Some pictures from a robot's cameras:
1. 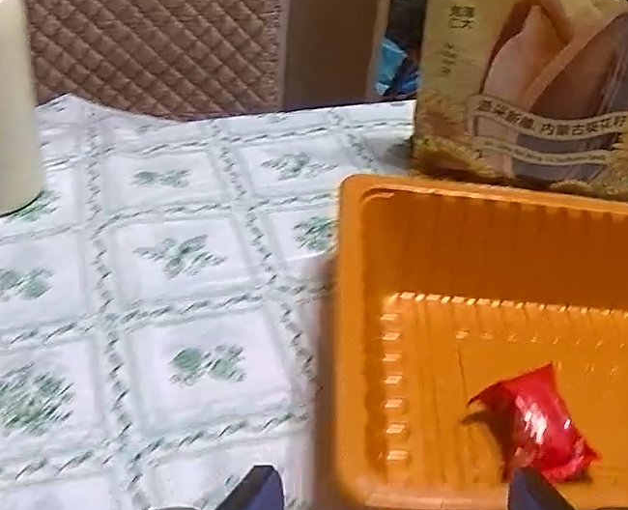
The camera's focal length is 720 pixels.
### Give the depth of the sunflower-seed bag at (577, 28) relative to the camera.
It's roughly 16.7 in from the lens.

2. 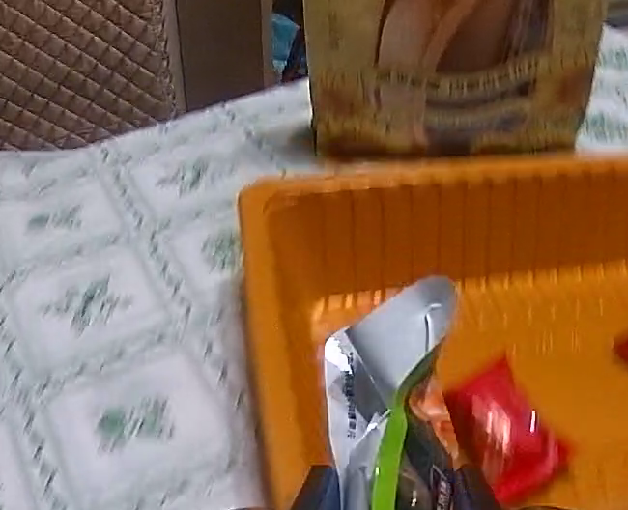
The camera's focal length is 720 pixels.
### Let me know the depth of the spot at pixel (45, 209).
It's about 18.2 in away.

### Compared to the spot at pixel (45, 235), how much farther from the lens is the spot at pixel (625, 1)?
My estimate is 33.2 in.

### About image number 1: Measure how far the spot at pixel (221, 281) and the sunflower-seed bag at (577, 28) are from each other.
I get 10.8 in.

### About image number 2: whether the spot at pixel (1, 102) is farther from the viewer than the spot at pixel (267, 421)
Yes.

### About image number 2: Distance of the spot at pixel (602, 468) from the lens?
Approximately 12.1 in.

